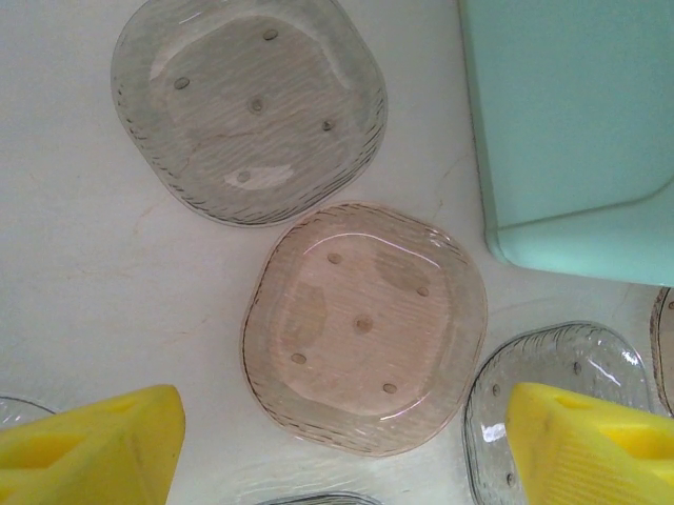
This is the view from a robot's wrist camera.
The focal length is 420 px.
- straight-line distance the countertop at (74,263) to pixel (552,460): 24.5 cm.
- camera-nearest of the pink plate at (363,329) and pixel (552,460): Pixel (552,460).
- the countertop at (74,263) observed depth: 23.1 cm.
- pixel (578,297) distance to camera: 29.6 cm.
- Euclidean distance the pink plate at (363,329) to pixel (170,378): 11.9 cm.
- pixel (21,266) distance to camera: 22.5 cm.
